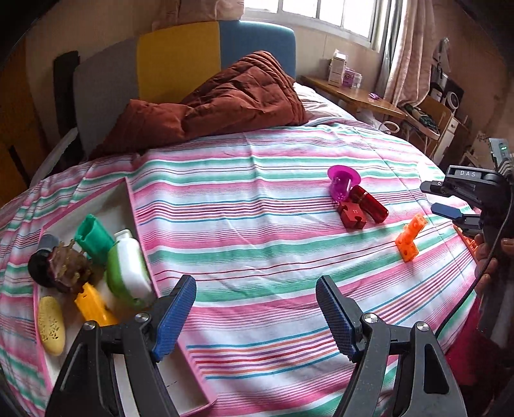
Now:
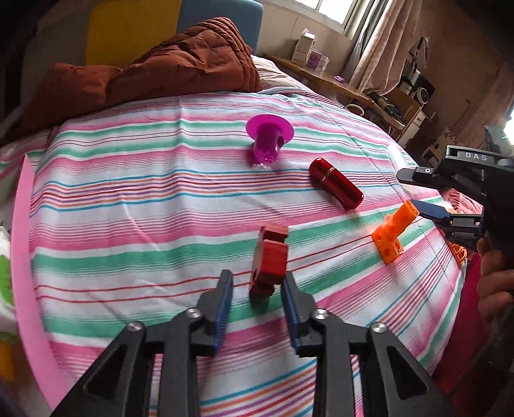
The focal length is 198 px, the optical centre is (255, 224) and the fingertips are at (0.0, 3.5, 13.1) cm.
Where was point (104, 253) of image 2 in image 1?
[217, 250]
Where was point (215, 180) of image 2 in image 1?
[286, 204]
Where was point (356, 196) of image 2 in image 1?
[383, 212]
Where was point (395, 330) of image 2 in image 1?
[410, 309]
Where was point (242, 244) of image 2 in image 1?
[307, 245]
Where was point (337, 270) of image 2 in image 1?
[368, 263]
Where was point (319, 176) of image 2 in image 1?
[356, 199]
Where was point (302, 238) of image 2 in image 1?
[344, 242]
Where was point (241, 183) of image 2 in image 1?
[303, 206]
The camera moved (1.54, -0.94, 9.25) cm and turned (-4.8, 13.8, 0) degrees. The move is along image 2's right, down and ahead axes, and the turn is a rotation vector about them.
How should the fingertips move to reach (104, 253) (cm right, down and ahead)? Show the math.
In image 1: (217, 250)
Lens distortion: too large to triangulate
Depth ≈ 11.1 cm
Right of the camera ≈ -10.9 cm
Down from the camera ≈ 2.1 cm
From the fingertips = (right, down, depth) - fingertips = (-10.9, 2.1, 11.1) - (0.0, 3.5, 13.1) = (-10.9, -1.4, -2.0) cm
Between the fingers? no
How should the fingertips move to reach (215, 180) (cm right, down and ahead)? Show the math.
In image 1: (286, 204)
Lens distortion: too large to triangulate
Depth ≈ 18.1 cm
Right of the camera ≈ -3.8 cm
Down from the camera ≈ -4.2 cm
From the fingertips = (right, down, depth) - fingertips = (-3.8, -4.2, 18.1) - (0.0, 3.5, 13.1) = (-3.8, -7.7, 5.0) cm
Between the fingers? no
